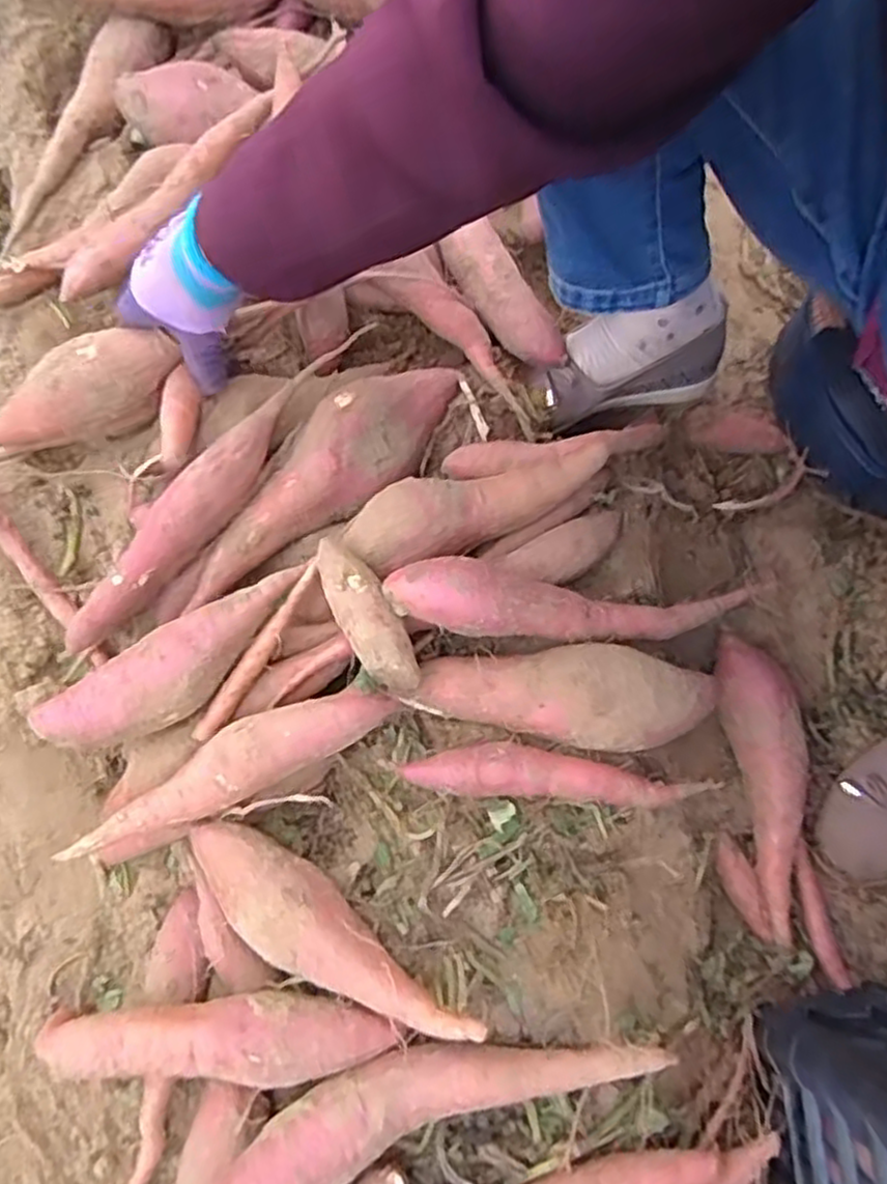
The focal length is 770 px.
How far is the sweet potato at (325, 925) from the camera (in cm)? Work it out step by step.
Edges: (214, 821), (446, 1039)
True size ≈ 19.1 cm
Size in the image = √((446 - 214)² + (1039 - 821)²) = 318 px
Depth = focal length × true size / size in the image = 770 × 19.1 / 318 = 46.2 cm
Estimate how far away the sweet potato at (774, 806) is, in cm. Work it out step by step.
Edges: (720, 640), (790, 945)
True size ≈ 23.8 cm
Size in the image = √((790 - 720)² + (945 - 640)²) = 313 px
Depth = focal length × true size / size in the image = 770 × 23.8 / 313 = 58.5 cm
